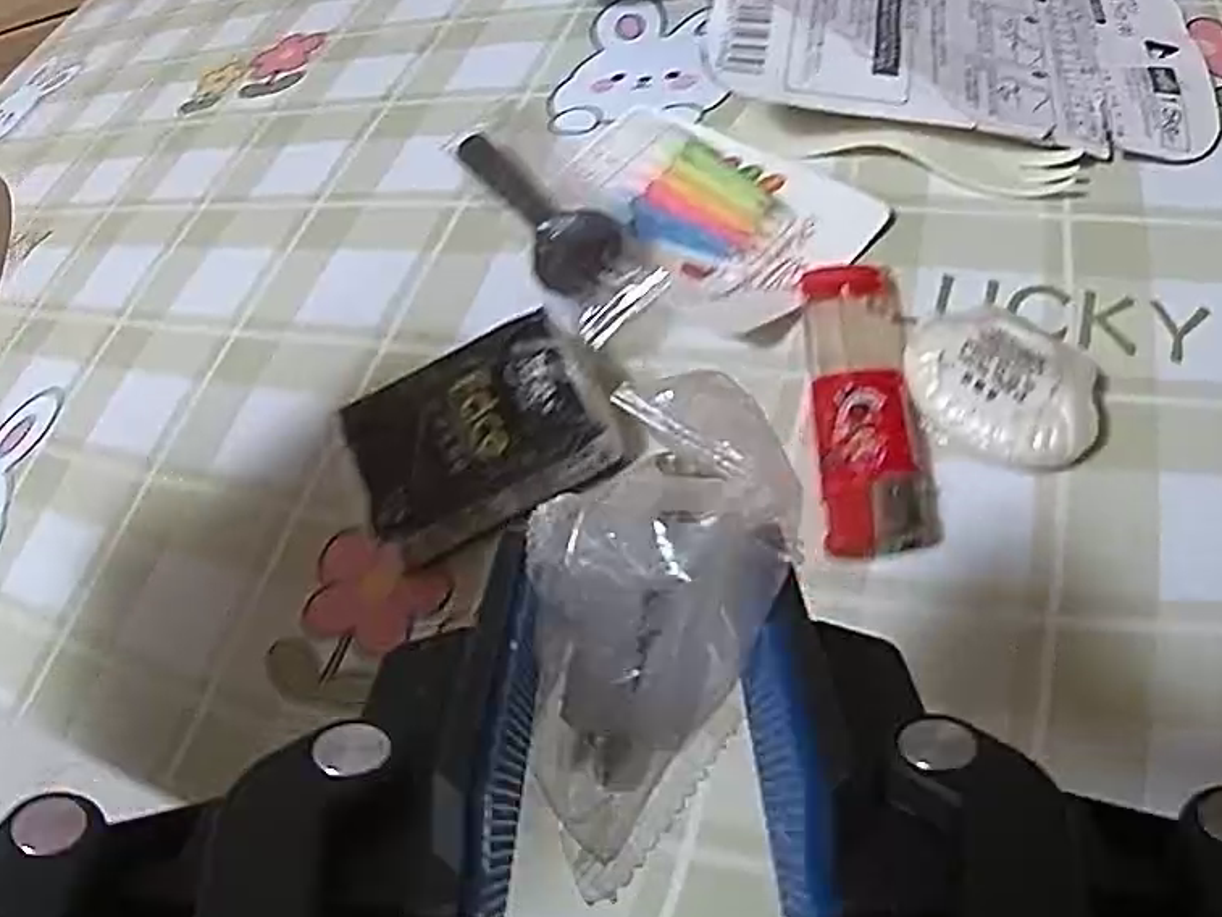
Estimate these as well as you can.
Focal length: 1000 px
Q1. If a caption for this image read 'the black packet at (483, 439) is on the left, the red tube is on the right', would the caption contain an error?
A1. no

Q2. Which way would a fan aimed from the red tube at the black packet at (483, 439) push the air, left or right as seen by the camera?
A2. left

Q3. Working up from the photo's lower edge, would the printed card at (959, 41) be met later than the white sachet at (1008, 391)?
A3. yes

